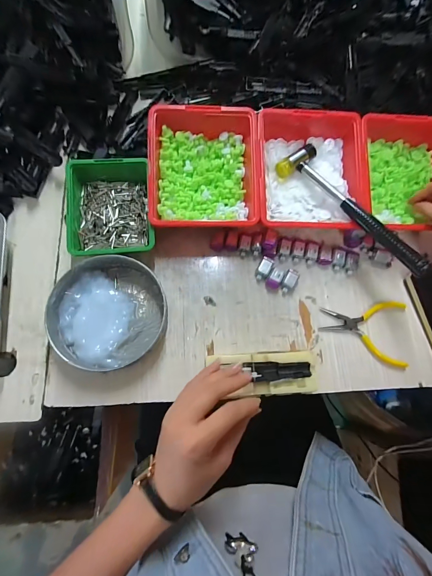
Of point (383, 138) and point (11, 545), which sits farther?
point (11, 545)

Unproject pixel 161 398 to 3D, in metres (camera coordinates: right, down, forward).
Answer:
(-0.068, 0.138, 0.365)

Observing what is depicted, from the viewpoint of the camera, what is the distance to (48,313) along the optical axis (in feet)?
1.148

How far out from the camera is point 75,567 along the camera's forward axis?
0.267 meters

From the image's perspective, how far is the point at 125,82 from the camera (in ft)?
1.602

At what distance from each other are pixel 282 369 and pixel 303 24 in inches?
20.03

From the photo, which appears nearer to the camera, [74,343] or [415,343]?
[74,343]

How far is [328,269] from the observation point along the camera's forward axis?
0.423 metres

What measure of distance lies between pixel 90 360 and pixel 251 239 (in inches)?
10.55

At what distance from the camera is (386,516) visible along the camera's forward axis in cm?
29.1

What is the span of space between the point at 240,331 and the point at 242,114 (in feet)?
0.969

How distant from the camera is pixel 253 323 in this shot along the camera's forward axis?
15.58 inches

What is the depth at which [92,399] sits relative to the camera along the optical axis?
36.0cm

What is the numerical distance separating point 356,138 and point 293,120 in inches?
3.66

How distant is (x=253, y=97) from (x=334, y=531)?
0.547m

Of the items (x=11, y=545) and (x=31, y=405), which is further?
(x=11, y=545)

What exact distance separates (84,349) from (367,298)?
391mm

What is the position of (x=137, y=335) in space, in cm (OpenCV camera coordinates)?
(-10.3, 6.3, 38.3)

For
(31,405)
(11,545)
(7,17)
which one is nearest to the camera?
(31,405)

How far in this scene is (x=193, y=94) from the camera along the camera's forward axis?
49.4cm

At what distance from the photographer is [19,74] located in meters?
0.391

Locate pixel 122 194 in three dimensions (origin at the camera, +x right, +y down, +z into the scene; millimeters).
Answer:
(-131, -130, 406)

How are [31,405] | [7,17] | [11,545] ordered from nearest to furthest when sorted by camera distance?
[31,405], [7,17], [11,545]
